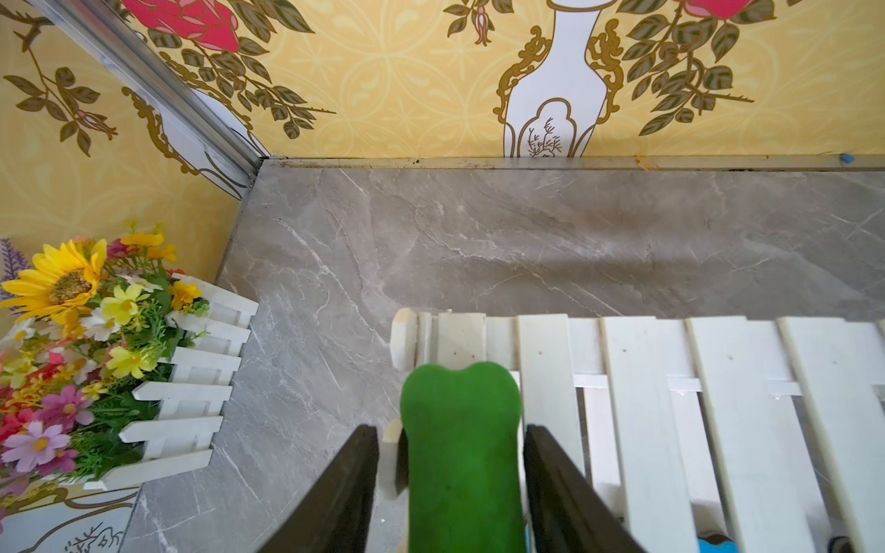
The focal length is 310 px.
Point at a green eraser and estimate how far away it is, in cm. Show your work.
Pixel: (463, 454)
Edges: (408, 460), (517, 457)
Size in pixels = √((517 - 408)² + (460 - 457)²) = 109 px
Physical size ≈ 3.1 cm
Distance from the camera = focal length × physical size / size in pixels = 310 × 3.1 / 109 = 8.8 cm
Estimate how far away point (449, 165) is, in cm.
50.9
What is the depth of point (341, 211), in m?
0.502
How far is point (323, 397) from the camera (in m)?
0.403
